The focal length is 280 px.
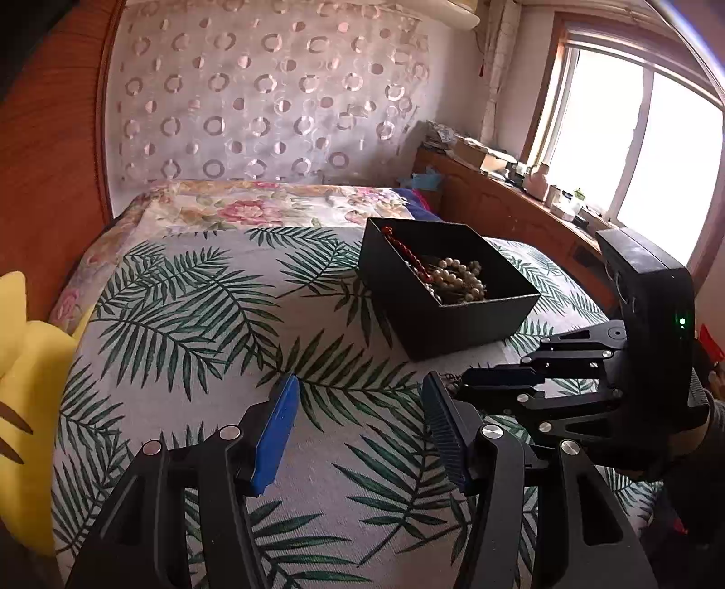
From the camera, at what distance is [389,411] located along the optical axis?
17.2 centimetres

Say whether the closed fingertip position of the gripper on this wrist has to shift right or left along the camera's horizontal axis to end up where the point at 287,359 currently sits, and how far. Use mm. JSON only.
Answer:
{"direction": "left", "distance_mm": 51}

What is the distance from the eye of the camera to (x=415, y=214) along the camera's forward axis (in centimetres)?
125.3

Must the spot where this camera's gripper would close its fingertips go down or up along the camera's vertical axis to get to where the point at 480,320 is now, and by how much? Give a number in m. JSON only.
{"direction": "up", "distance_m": 0.026}

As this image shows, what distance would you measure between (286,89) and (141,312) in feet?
6.328

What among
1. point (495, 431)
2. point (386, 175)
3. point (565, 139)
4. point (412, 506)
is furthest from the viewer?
point (386, 175)

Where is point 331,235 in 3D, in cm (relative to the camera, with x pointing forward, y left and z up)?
(32.8, 3.7, 8.7)

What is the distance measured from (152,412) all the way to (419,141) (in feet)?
7.906

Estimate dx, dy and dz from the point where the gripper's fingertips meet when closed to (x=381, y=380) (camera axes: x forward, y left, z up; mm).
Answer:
(58, -13, -15)

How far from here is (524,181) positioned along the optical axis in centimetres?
144.9

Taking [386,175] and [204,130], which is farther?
[386,175]

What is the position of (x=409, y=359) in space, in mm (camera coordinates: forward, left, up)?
(208, -36, -39)

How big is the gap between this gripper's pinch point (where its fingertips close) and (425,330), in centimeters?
7.2

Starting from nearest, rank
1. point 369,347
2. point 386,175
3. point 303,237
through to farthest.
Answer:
point 369,347
point 303,237
point 386,175

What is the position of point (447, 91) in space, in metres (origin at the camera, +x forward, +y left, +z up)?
(1.690, -0.693, 1.776)

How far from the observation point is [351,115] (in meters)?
1.664

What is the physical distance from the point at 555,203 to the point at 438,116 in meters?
1.290

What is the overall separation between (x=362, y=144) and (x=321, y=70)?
66.6 centimetres

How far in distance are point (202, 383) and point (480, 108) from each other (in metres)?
2.416

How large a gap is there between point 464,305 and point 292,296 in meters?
0.140

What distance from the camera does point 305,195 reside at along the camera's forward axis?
119.7cm

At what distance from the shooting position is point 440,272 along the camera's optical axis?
24.7cm

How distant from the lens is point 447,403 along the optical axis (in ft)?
0.304

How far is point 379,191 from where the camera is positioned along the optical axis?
1400 mm

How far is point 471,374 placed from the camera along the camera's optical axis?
0.184m

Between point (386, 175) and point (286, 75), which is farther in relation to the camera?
point (386, 175)

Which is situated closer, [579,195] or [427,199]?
[579,195]
